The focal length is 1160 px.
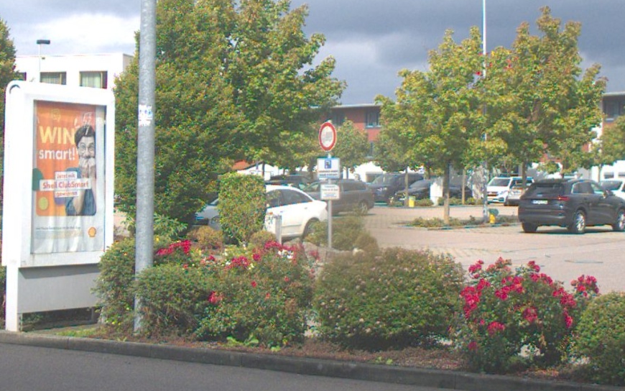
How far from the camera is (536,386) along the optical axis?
29.9 feet

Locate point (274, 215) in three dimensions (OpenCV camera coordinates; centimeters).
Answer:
(-85, 42, 2536)

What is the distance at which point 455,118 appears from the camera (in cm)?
3804

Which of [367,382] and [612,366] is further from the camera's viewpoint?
[367,382]

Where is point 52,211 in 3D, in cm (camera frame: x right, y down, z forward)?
(-296, 17, 1306)

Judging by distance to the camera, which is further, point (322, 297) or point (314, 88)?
point (314, 88)

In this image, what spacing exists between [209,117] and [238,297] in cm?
1505

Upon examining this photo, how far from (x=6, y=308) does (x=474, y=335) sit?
6250 millimetres

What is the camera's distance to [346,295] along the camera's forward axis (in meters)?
10.5

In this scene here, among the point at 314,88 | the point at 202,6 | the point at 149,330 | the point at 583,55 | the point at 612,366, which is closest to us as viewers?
the point at 612,366

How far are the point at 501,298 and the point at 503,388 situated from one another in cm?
78

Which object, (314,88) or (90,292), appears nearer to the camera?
(90,292)

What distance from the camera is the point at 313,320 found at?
11.1 meters

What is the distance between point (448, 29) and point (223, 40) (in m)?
10.5

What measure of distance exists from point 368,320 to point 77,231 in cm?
447

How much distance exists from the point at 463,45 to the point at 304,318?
29757 mm

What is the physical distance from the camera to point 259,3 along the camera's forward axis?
33.0 metres

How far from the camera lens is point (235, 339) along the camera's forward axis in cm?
1106

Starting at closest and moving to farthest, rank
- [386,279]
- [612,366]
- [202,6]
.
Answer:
1. [612,366]
2. [386,279]
3. [202,6]

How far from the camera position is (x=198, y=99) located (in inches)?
1035

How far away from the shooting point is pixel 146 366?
10.3m

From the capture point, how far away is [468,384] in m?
9.35

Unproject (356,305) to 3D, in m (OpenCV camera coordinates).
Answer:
(0.39, 0.92, 10.34)
